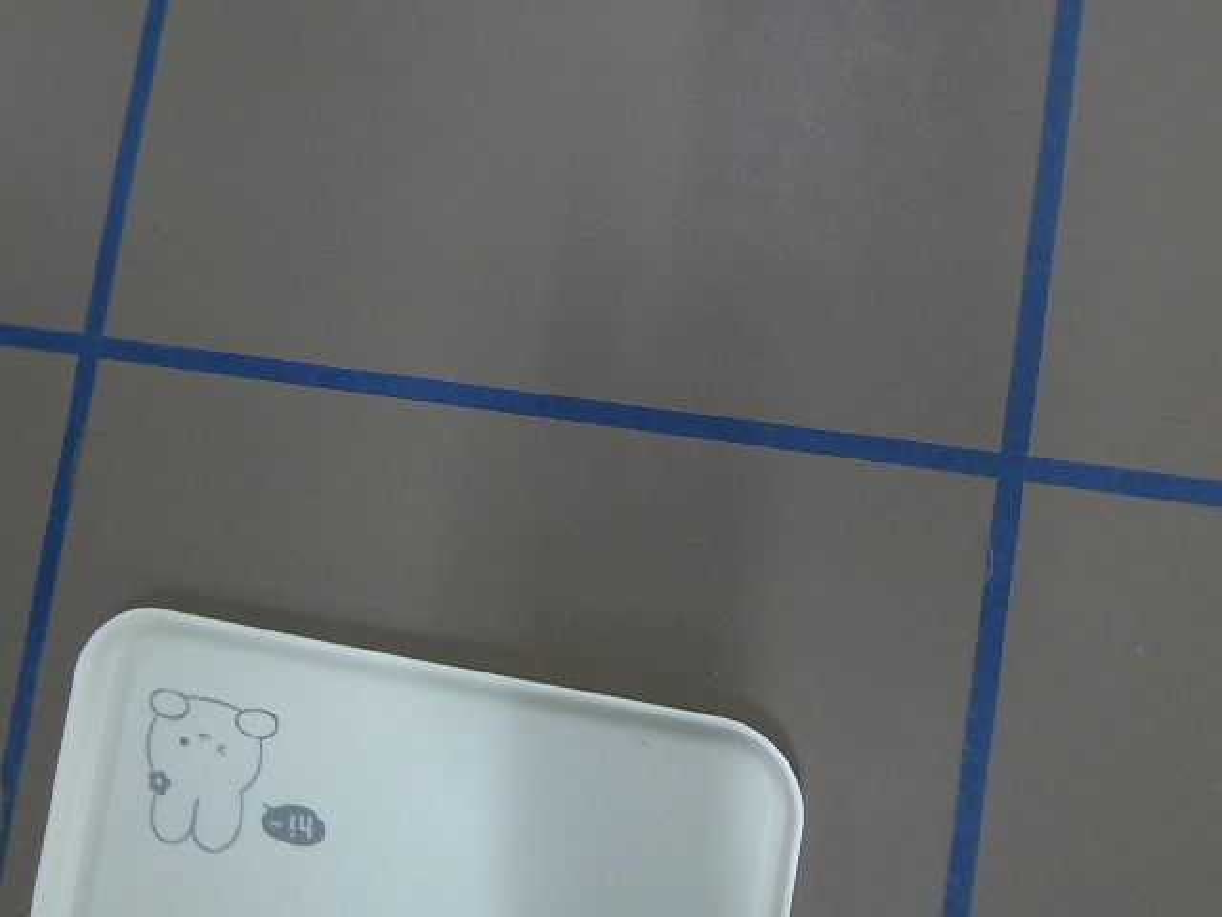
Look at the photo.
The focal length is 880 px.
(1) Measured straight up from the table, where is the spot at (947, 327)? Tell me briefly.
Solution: It's 0.0 inches up.
